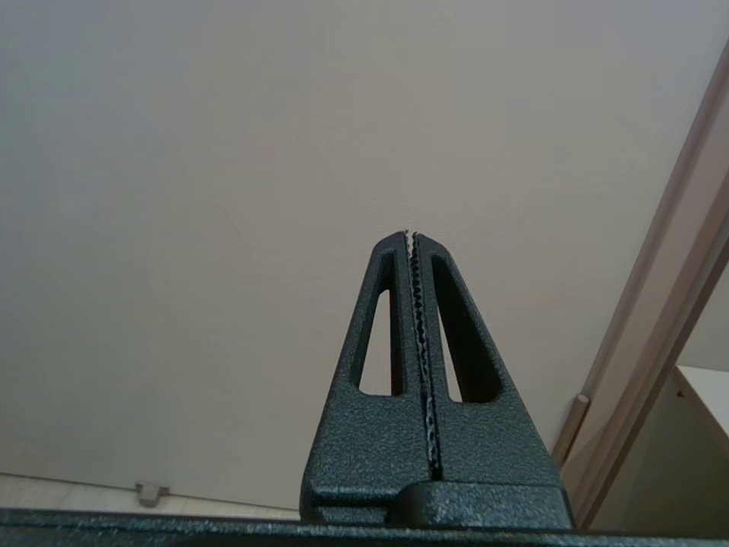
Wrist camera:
Compare the point at 197,495 with the point at 188,105: which one is closer to the camera?
point at 188,105
Hey, which is nearer the camera, the point at 12,381 or the point at 630,344?
point at 630,344
Check: the point at 40,451 nearer than 12 inches to camera?
No.
How far is the point at 88,379 from where the picture was taken in inches? Digits only.
26.8
Compute the norm of the vector from the point at 40,451 to the point at 630,344. (in inches) Digits only.
34.5
